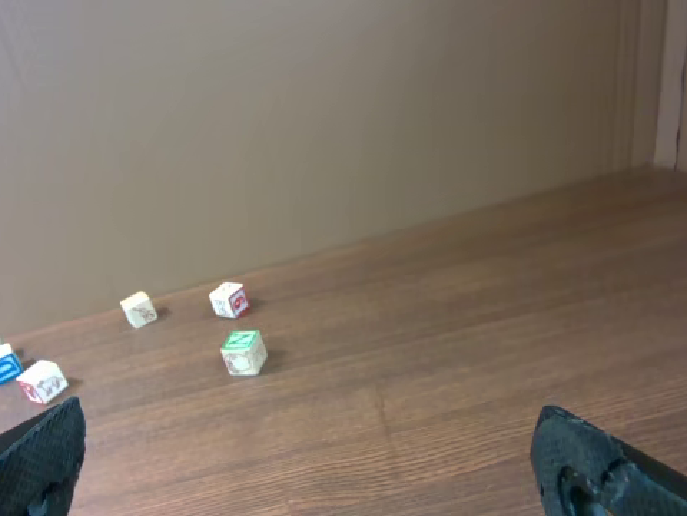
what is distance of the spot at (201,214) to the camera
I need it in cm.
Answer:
58.9 cm.
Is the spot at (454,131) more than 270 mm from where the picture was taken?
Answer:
yes
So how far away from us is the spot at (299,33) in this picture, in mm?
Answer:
It's roughly 529 mm from the lens.
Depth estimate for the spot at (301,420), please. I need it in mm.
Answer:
The spot at (301,420) sits about 360 mm away.
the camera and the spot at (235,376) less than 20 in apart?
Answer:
yes
